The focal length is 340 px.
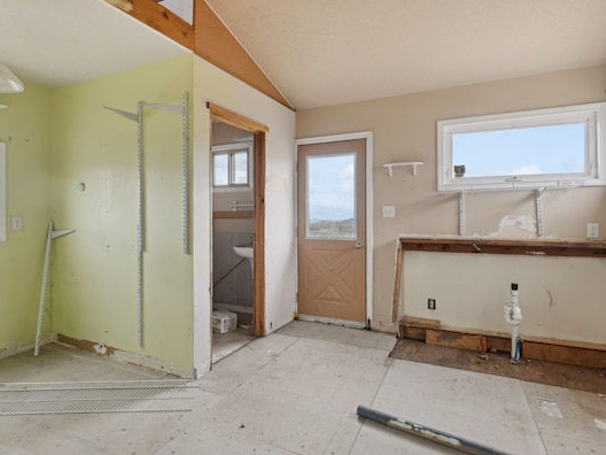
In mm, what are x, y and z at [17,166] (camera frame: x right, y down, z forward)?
(-2563, -549, 3039)

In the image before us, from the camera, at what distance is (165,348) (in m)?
2.66

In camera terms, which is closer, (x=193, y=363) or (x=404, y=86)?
(x=193, y=363)

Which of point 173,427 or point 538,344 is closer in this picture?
point 173,427

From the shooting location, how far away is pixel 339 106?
390 centimetres

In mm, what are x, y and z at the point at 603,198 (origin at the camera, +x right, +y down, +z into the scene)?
(2555, -247, 2917)

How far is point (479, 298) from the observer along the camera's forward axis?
3317 millimetres

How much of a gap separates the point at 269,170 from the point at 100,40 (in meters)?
1.74

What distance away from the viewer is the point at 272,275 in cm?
362

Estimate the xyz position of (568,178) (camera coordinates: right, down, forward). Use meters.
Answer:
(2.36, -0.43, 3.04)

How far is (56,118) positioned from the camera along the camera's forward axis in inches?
128

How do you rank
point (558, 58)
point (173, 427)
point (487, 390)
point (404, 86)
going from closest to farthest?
point (173, 427), point (487, 390), point (558, 58), point (404, 86)

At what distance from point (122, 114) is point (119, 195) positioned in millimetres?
667

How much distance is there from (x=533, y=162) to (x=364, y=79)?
70.2 inches

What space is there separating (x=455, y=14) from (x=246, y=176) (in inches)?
110

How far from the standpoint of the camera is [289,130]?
397cm

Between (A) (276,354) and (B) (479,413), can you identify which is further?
(A) (276,354)

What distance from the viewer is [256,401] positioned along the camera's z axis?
2253 mm

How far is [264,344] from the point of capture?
130 inches

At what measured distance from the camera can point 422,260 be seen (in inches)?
139

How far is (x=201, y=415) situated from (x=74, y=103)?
2931 millimetres

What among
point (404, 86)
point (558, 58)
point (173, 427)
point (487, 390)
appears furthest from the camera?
point (404, 86)

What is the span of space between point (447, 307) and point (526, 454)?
1.76 meters
